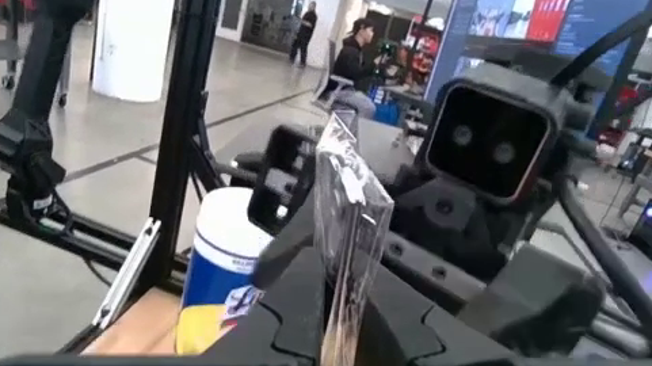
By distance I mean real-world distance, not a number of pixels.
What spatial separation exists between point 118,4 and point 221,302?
410.1 centimetres

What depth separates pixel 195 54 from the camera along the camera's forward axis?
1.675 feet

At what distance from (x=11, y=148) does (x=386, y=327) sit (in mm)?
703

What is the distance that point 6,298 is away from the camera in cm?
155.0

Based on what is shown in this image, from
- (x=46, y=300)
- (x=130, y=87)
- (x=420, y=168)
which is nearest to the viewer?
(x=420, y=168)

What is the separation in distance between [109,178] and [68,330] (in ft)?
4.56

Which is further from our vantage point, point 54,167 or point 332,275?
point 54,167

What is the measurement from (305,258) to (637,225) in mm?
4990

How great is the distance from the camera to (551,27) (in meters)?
0.87

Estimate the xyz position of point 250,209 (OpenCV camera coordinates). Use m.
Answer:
(-0.041, 0.014, 0.233)

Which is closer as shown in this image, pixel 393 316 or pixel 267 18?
pixel 393 316

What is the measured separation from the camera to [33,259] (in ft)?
5.87

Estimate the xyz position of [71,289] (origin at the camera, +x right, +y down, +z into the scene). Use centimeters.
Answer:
(-104.0, 43.4, 170.1)

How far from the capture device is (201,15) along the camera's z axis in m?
0.50

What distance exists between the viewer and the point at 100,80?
4.00 m

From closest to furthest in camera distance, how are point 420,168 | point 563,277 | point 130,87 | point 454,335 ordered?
point 454,335
point 563,277
point 420,168
point 130,87

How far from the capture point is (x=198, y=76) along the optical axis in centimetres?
52.2

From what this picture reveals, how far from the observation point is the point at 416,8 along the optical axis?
16.923 ft

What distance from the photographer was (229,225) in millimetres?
442

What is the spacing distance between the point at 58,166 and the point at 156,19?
12.269ft

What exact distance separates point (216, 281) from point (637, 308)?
359 mm

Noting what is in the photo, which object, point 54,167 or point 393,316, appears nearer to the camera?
point 393,316

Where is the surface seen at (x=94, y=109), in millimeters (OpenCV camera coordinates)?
(-2087, -665, 3802)
